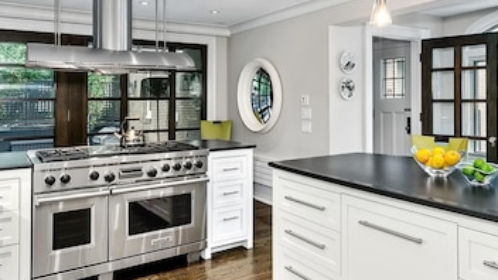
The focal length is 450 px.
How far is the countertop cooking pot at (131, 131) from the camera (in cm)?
383.0
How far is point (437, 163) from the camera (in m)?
2.31
